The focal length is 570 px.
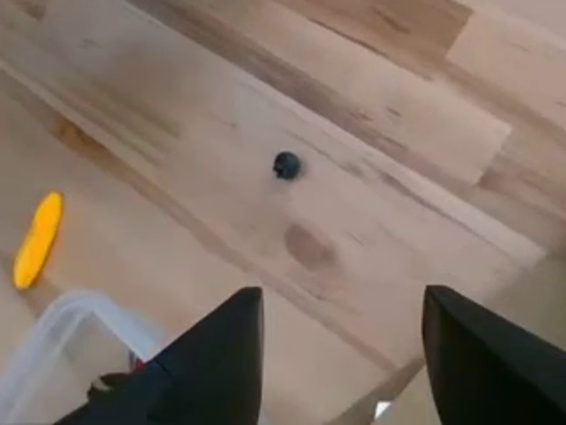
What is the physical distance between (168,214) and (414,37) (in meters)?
0.176

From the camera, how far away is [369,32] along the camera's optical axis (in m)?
0.314

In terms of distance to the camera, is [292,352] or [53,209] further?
[53,209]

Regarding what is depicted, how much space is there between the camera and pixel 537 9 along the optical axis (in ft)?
0.924

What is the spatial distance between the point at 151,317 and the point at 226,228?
72 millimetres

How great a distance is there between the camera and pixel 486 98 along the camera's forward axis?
0.938 feet

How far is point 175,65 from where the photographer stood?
361 millimetres

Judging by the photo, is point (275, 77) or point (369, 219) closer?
point (369, 219)

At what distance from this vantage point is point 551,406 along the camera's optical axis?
0.062 meters

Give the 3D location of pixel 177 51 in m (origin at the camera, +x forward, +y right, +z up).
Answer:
(0.362, -0.067, 0.102)

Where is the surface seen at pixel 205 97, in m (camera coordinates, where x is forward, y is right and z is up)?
(0.349, -0.047, 0.070)

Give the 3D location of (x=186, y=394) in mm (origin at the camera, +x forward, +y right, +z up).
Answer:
(66, -11, -21)

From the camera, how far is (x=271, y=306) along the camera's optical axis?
12.46 inches

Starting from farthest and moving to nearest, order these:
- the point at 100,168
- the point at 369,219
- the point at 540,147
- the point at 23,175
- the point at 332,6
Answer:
the point at 23,175
the point at 100,168
the point at 332,6
the point at 369,219
the point at 540,147

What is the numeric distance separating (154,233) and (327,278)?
0.375 ft

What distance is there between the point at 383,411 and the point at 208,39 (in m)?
0.238

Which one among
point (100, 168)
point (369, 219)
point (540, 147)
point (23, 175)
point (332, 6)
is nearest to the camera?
point (540, 147)

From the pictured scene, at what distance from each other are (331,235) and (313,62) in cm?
10.0

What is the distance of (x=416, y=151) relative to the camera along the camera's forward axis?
29.6 cm

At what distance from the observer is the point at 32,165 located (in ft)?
1.300

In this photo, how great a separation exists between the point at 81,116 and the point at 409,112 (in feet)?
0.722

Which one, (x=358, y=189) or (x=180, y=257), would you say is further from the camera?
(x=180, y=257)

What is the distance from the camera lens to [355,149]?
0.309 m
